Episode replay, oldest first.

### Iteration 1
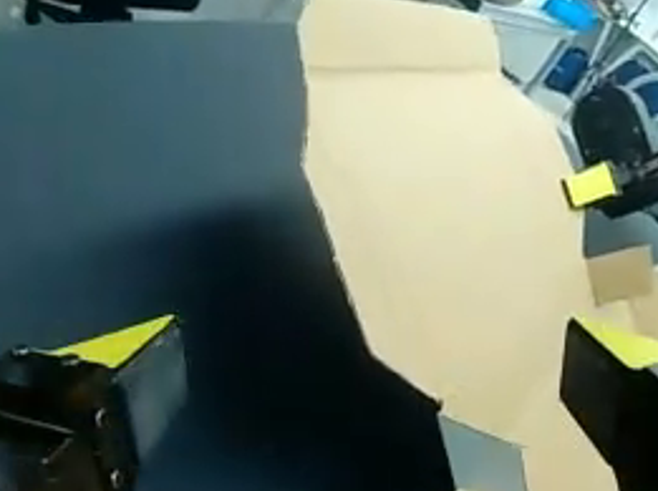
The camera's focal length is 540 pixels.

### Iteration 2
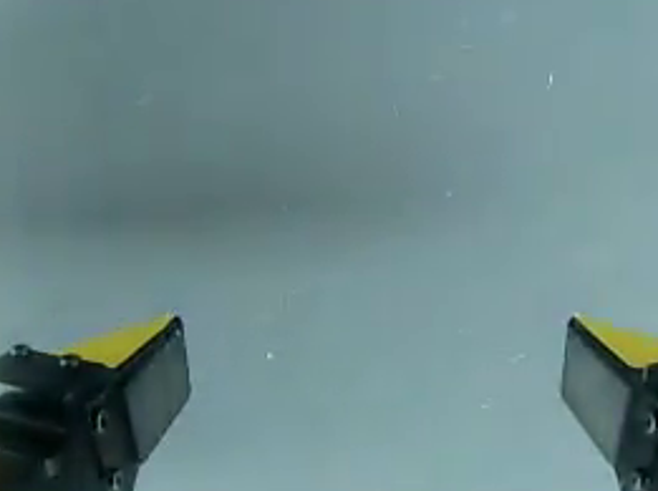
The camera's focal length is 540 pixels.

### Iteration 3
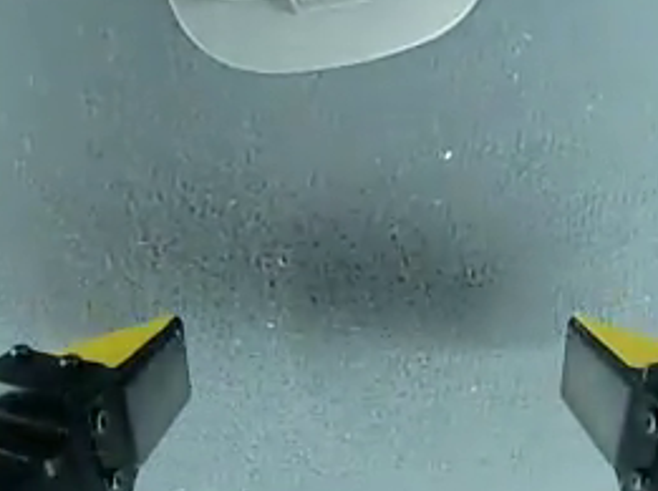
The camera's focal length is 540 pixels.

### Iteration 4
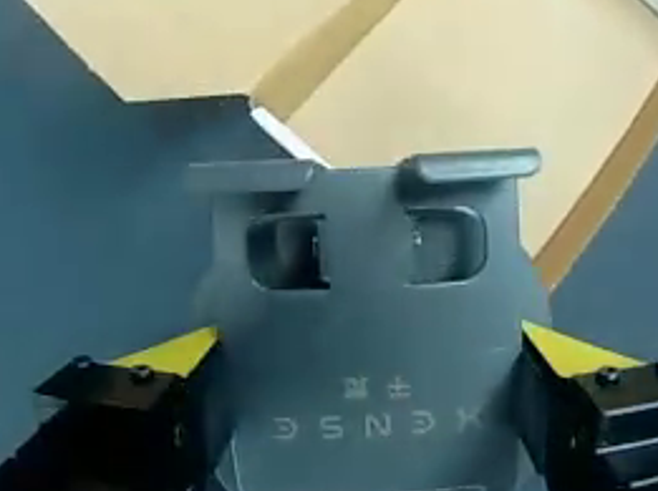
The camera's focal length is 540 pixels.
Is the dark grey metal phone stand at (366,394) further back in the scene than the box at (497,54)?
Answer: No
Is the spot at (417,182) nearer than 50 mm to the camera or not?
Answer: No
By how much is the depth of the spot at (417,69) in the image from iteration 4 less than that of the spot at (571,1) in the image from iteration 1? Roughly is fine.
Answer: 1490 mm
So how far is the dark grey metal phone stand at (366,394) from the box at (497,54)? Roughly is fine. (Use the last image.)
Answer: 206 mm
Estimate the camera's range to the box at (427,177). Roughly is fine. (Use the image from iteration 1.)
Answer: 246 mm
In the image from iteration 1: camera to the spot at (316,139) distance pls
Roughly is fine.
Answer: 208 mm
